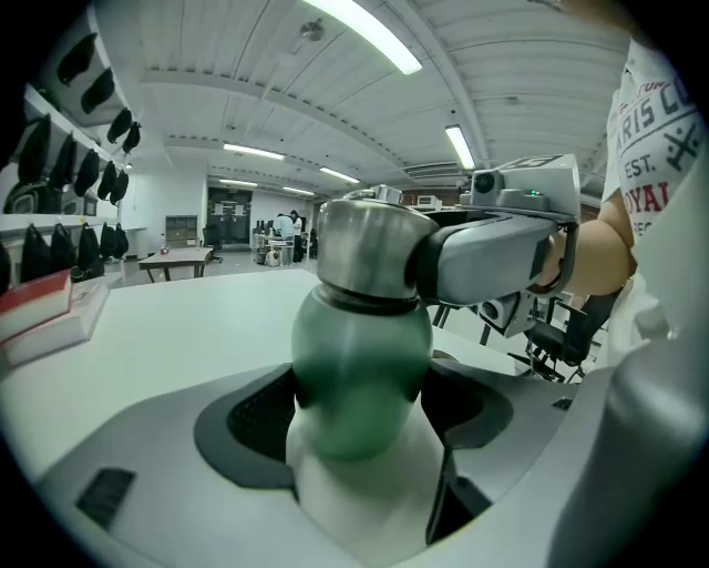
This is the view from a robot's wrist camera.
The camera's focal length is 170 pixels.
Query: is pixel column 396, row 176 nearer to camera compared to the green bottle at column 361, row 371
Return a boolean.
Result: False
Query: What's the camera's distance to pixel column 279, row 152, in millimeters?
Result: Approx. 3285 millimeters.
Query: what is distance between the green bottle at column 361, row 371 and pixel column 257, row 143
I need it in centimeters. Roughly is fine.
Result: Approx. 465 centimeters.
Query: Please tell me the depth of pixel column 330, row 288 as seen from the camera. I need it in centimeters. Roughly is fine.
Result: Approx. 8 centimeters.
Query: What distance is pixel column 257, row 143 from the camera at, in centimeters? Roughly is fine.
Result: Approx. 277 centimeters.
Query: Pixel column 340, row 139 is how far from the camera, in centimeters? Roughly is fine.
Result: Approx. 273 centimeters.
